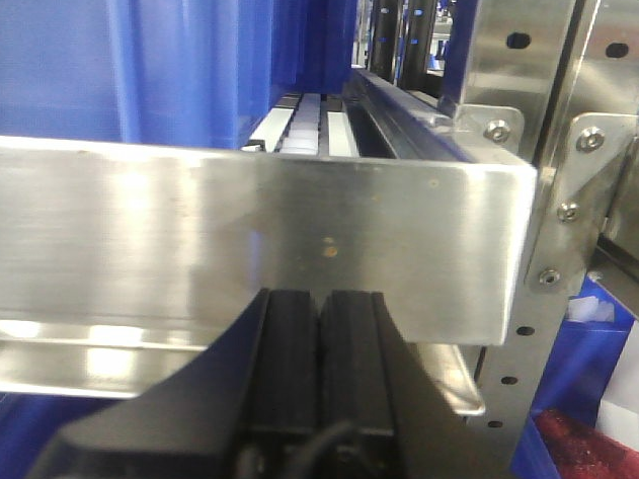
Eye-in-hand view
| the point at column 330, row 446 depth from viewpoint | 0.069 m |
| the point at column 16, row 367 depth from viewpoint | 0.214 m |
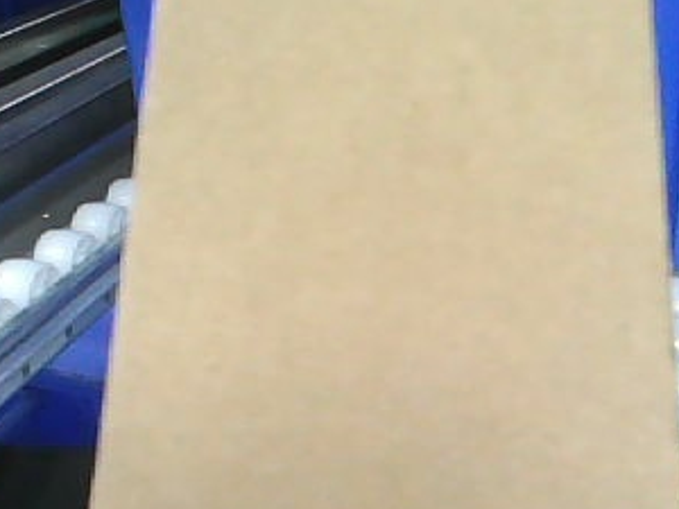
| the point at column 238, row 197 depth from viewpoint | 0.094 m |
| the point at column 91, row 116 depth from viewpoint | 0.727 m |
